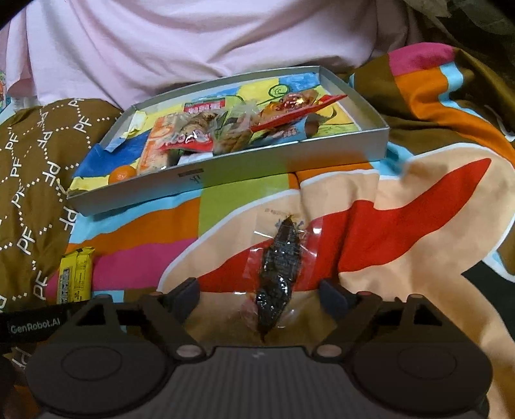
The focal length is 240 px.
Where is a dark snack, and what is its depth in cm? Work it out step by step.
Position in the image: (280, 267)
Endpoints: (258, 274), (295, 282)
Apparent size = sqrt((295 - 258)^2 + (282 - 274)^2) = 38 px
Actual size ≈ 2.5 cm
Distance from the camera = focal length * actual size / apparent size = 240 * 2.5 / 38 = 15.8 cm
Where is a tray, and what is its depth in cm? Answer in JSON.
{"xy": [290, 164], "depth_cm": 20.0}
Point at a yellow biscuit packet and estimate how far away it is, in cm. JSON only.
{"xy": [75, 276], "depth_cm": 16.6}
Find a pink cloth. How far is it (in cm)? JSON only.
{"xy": [192, 42], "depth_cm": 31.4}
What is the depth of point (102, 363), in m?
0.04
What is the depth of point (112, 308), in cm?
7.4
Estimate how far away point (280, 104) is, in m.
0.21
